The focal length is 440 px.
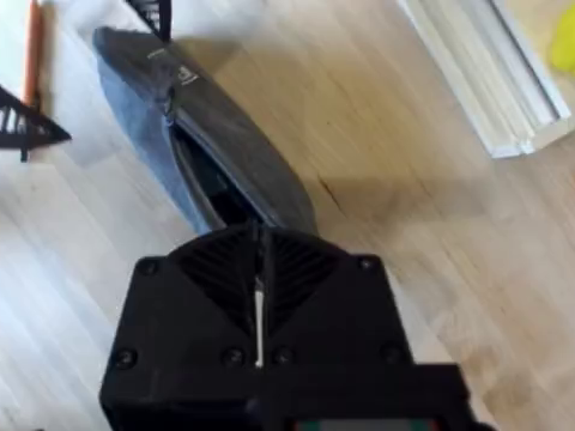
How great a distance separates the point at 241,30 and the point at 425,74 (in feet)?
0.536

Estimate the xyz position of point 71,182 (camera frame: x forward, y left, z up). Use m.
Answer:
(0.388, 0.198, 0.030)

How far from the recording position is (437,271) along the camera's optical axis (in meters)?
0.382

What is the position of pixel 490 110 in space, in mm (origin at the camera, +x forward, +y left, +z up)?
(346, -154, 80)

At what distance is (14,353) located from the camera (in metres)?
0.390

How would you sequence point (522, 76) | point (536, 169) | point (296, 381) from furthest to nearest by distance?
point (536, 169) > point (522, 76) > point (296, 381)

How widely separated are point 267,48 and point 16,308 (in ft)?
1.083

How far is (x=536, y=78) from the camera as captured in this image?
0.321m

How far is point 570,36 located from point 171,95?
0.831 ft

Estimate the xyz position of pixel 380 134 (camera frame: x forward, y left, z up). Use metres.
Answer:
(0.380, -0.079, 0.069)

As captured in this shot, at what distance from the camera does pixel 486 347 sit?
38.2cm

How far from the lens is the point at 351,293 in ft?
0.447

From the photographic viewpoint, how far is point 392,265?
38.3 centimetres

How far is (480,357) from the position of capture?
383 mm

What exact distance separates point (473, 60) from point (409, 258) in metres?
0.165

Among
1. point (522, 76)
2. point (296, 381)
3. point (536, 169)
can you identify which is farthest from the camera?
point (536, 169)

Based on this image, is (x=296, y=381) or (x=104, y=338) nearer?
(x=296, y=381)

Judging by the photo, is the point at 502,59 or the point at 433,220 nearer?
the point at 502,59

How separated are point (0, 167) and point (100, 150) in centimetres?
9.8

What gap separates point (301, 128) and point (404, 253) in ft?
0.455

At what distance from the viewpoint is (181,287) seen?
0.451 ft

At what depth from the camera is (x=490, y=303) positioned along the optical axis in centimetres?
38.1

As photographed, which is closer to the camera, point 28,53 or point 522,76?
point 522,76
